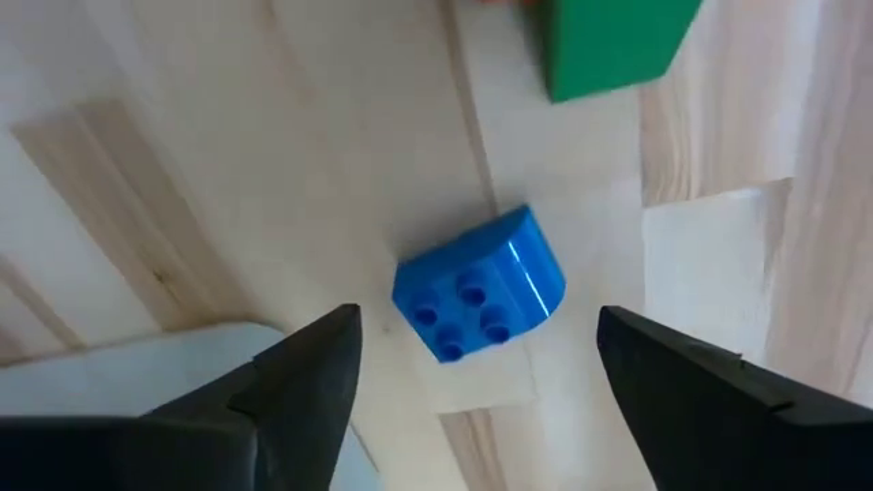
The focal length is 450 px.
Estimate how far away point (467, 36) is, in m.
0.11
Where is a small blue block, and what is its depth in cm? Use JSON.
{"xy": [480, 285], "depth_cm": 12.8}
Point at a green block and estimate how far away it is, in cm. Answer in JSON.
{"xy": [610, 44], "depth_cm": 9.9}
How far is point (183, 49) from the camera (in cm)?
11.6
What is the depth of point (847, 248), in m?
0.14
